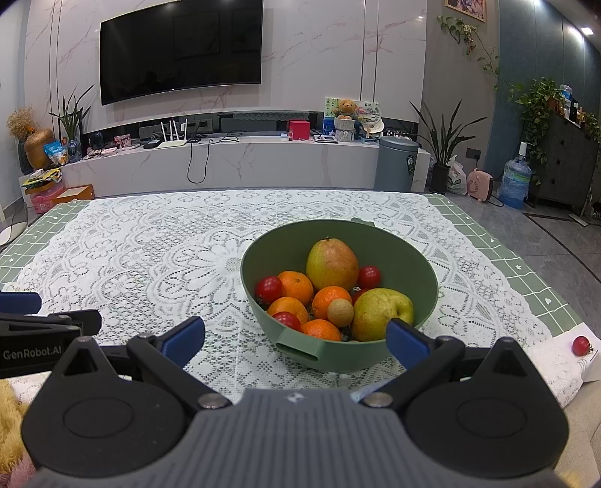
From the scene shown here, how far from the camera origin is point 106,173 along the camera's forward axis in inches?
65.36

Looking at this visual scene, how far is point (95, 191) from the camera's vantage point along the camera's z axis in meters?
1.72

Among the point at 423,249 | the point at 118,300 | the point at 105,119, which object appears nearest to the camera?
the point at 118,300

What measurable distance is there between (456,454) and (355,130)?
208.0cm

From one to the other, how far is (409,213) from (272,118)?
64.21 inches

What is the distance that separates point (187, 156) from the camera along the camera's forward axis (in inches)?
66.13

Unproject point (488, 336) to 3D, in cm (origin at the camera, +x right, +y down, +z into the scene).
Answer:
(24.4, 10.6, 28.6)

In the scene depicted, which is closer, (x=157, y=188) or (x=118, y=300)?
(x=118, y=300)

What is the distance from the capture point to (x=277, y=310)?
0.884 ft

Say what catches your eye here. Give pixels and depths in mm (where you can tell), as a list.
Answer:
- yellow pear (379,314): 248 mm
- grey bin (396,165): 1582 mm
- water jug (517,184)
- small tan round fruit (340,312): 265 mm
- green bowl (409,263): 308 mm
- mango (331,265): 318 mm

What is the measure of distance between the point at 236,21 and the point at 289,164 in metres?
1.09

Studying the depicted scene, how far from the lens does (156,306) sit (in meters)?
0.33

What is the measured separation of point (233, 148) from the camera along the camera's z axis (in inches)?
66.43

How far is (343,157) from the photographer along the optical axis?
1.77 meters

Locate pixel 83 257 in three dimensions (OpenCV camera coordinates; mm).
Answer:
(-388, 8, 407)

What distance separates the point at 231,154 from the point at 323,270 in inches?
62.95

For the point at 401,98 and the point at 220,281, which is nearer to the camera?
the point at 220,281

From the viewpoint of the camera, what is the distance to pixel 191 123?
1785 millimetres
